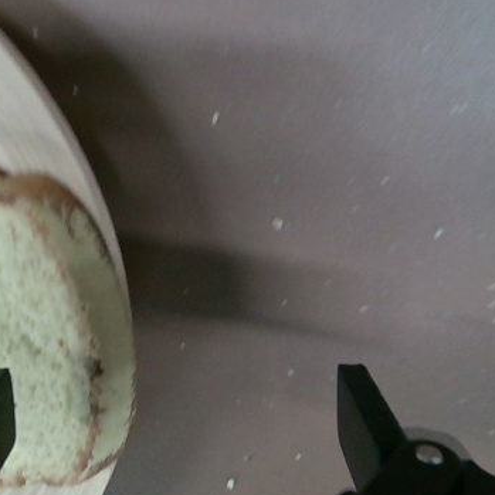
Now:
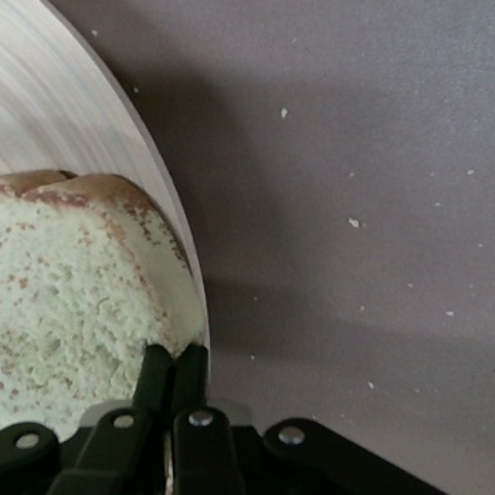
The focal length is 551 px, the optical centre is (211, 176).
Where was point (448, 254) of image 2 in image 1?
[362, 254]
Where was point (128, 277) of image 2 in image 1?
[50, 272]
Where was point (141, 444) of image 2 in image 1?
on the gripper
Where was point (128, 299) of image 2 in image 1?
[50, 293]
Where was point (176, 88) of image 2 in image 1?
[113, 91]
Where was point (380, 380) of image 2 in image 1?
[299, 367]
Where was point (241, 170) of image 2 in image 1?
[174, 171]
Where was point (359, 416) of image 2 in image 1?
[279, 399]
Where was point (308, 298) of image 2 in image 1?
[234, 291]
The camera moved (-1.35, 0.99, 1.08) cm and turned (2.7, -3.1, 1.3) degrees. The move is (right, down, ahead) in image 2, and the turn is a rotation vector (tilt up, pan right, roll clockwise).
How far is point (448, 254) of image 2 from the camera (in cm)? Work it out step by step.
Match in image 1: (362, 254)
Lens distortion: small
Corrected for the turn = (362, 254) rotated by (-2.7, 3.1, -1.3) degrees = (398, 278)
Parallax in x = 398 - 448 = -50 px
Pixels from centre = 398 - 211 = 187 px
Depth = (focal length * move right - pixels from centre * move ahead) / parallax = (551 * (-1.35) - 187 * 1.08) / (-50) = (-743.85 - 201.96) / (-50) = -945.81 / (-50) = 18.9 cm
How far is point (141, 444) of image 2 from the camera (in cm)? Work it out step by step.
Match in image 1: it moves with the camera, so can't triangulate
Depth by eye ~ 10.9 cm
